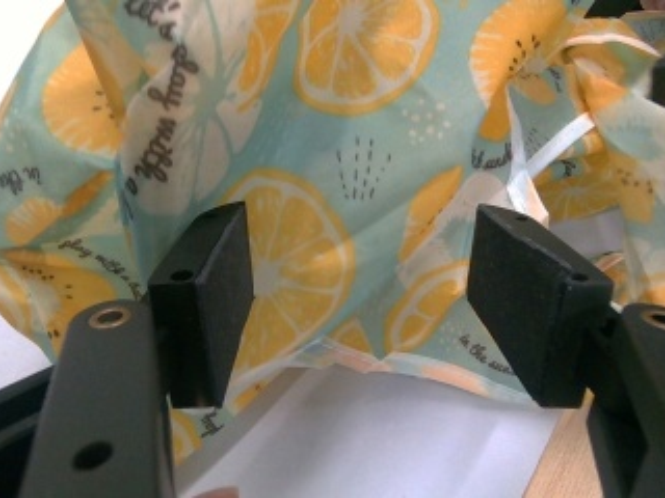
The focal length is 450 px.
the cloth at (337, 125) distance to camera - 4.4 inches
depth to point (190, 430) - 5.7 inches
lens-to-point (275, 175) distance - 4.4 inches
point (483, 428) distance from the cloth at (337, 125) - 5.6 inches
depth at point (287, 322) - 5.4 inches
